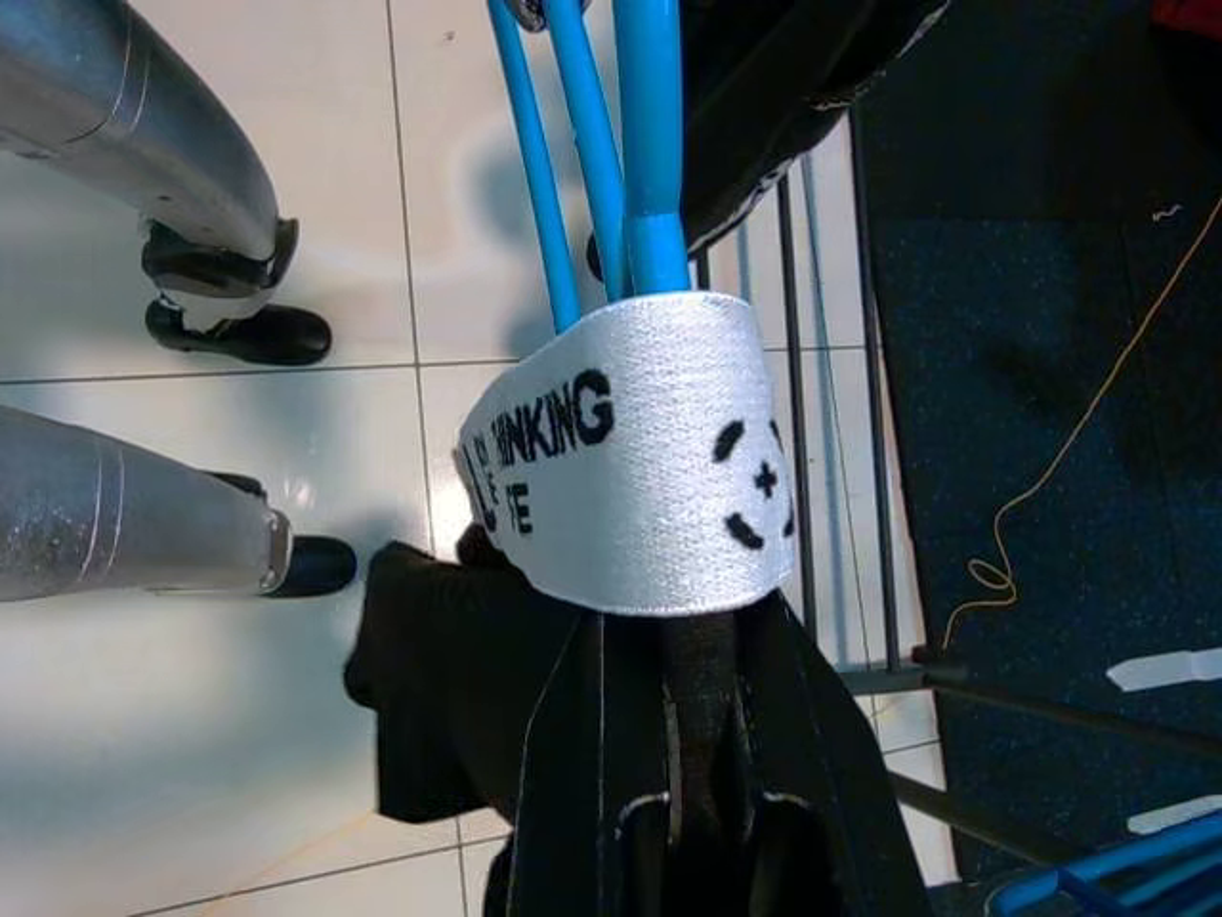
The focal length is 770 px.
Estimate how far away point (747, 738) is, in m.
0.069
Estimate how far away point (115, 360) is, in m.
0.672
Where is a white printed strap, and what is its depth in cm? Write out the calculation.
Location: (621, 463)
Endpoints: (594, 313), (648, 614)
Size in pixels = sqrt((648 - 594)**2 + (614 - 313)**2) = 306 px
Real size ~ 2.9 cm
Distance from the camera = focal length * real size / size in pixels = 770 * 2.9 / 306 = 7.3 cm
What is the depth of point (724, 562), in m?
0.071
